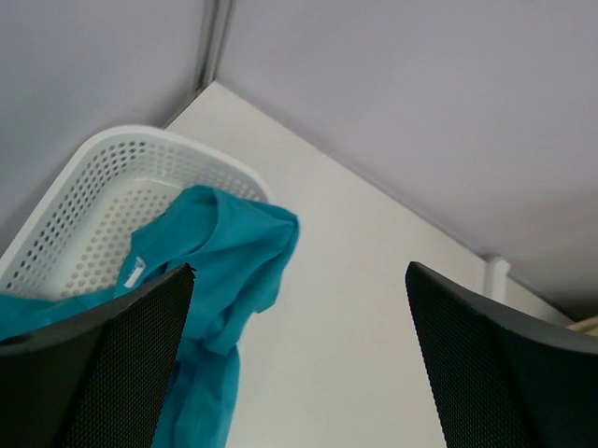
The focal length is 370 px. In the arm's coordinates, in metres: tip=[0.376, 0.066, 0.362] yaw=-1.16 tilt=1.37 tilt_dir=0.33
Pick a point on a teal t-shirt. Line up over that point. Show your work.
Teal t-shirt: at (215, 281)
Where the gripper would land: (212, 351)
Error right in the picture ≈ -0.008 m
Error up in the picture ≈ 0.060 m
Picture right, in the arm's axes = (cos(yaw), sin(yaw)) = (cos(-1.16), sin(-1.16)) = (0.399, -0.917)
Picture up, in the arm's axes = (-sin(yaw), cos(yaw)) = (0.917, 0.399)
Move = error right · picture right + error up · picture up = -0.008 · (0.399, -0.917) + 0.060 · (0.917, 0.399) = (0.052, 0.031) m
Target = tip + move = (0.376, 0.066) + (0.052, 0.031) = (0.428, 0.097) m
Length of the move = √(0.052² + 0.031²) = 0.061 m
Lined up before moving (within 0.02 m)? 0.061 ≥ 0.02, so no
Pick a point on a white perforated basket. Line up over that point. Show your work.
White perforated basket: at (103, 196)
Where the gripper would land: (212, 351)
Error right in the picture ≈ -0.148 m
Error up in the picture ≈ 0.196 m
Picture right, in the arm's axes = (cos(yaw), sin(yaw)) = (cos(-1.16), sin(-1.16)) = (0.399, -0.917)
Picture up, in the arm's axes = (-sin(yaw), cos(yaw)) = (0.917, 0.399)
Move = error right · picture right + error up · picture up = -0.148 · (0.399, -0.917) + 0.196 · (0.917, 0.399) = (0.121, 0.214) m
Target = tip + move = (0.376, 0.066) + (0.121, 0.214) = (0.497, 0.280) m
Length of the move = √(0.121² + 0.214²) = 0.246 m
Lined up before moving (within 0.02 m)? 0.246 ≥ 0.02, so no
